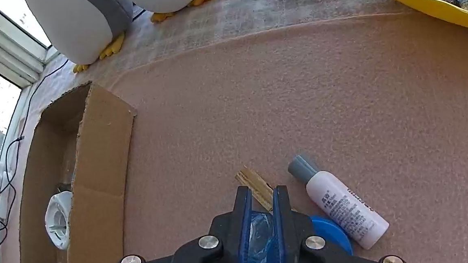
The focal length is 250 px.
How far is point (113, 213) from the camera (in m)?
0.190
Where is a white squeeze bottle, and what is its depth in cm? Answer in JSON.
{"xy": [346, 210], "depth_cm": 12.8}
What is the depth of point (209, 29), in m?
0.262
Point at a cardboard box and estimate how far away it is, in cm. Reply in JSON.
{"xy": [101, 155], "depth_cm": 19.2}
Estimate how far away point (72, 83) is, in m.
0.373
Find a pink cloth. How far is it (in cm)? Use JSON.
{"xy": [403, 110], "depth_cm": 15.4}
